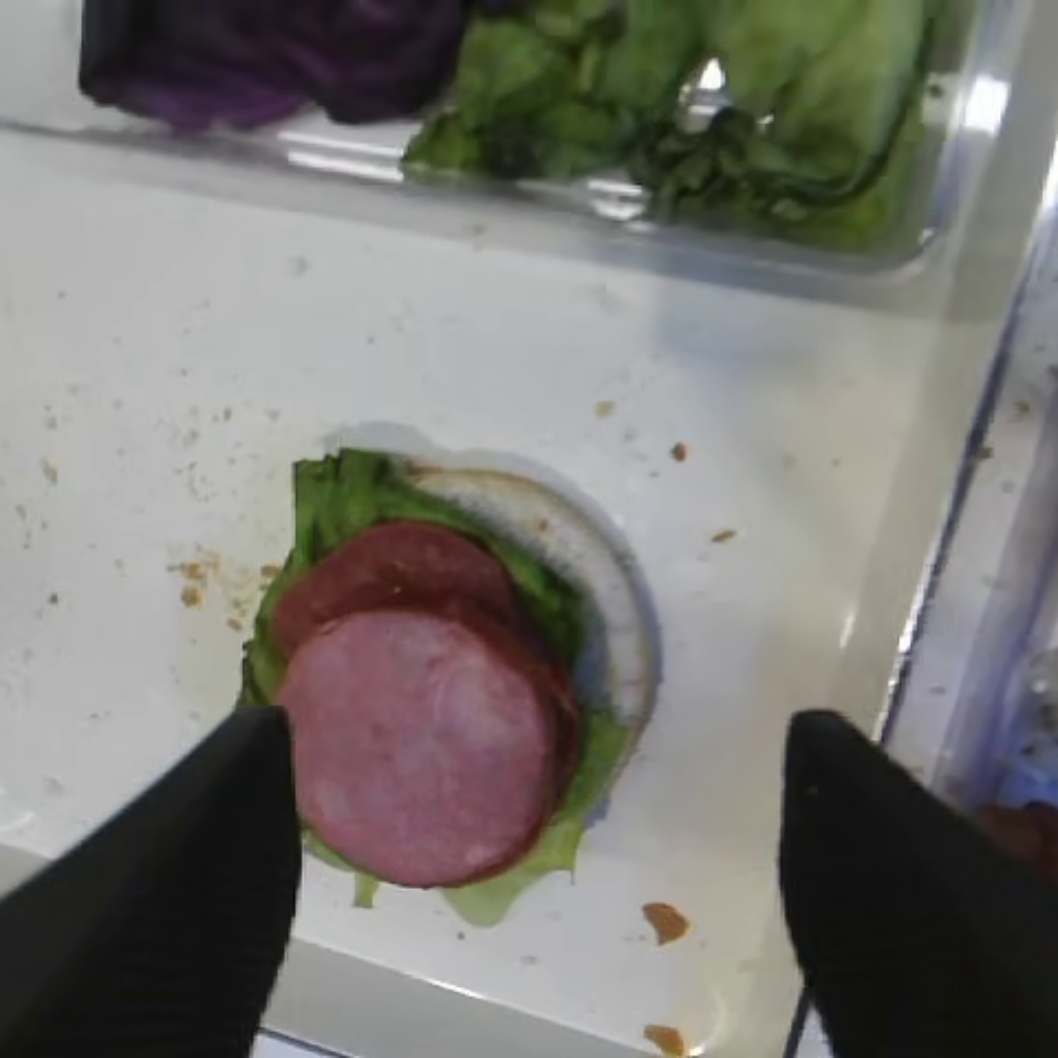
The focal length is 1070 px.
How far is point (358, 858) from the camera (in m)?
0.232
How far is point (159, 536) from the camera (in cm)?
27.5
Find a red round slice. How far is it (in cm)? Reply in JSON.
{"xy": [419, 710], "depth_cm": 22.3}
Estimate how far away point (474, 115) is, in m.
0.219
